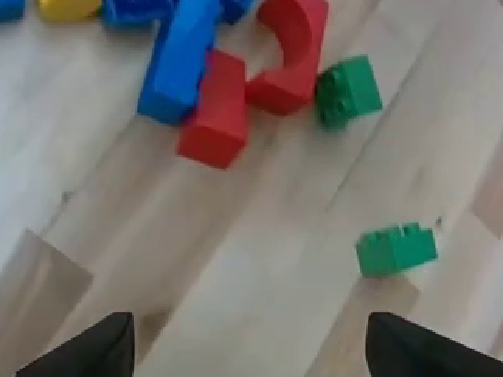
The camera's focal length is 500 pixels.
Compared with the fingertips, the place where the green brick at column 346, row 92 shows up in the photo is higher.
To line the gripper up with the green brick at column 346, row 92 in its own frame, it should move 6.8 centimetres to the right and 4.3 centimetres up.
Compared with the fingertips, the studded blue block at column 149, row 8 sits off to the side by 3.7 centimetres to the left.
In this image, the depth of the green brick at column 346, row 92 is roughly 27.8 centimetres.
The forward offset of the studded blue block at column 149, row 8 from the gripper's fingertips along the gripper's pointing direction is 17.0 centimetres.
